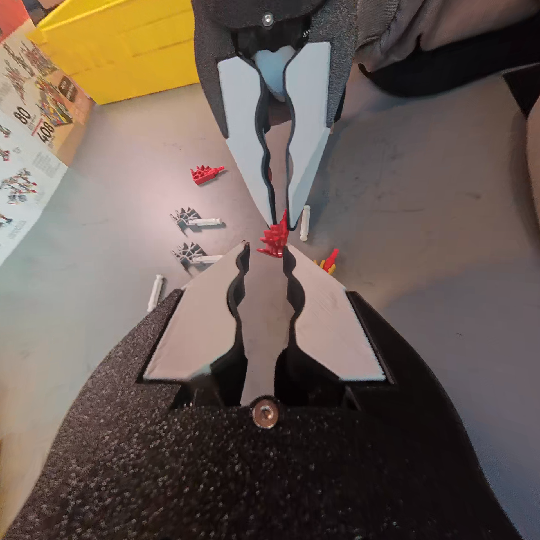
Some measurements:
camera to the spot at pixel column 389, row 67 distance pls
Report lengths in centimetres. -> 23.5 cm.
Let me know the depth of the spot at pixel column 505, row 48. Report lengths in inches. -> The camera is 8.1 in from the spot at pixel column 505, row 48.
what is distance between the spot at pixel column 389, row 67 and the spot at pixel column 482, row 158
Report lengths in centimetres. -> Best guess: 14.1 cm.
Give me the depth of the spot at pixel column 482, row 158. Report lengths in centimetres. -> It's 18.0 cm away.
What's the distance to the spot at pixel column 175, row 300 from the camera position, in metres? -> 0.090 m.
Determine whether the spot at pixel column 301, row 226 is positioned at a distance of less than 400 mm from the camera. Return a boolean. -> true
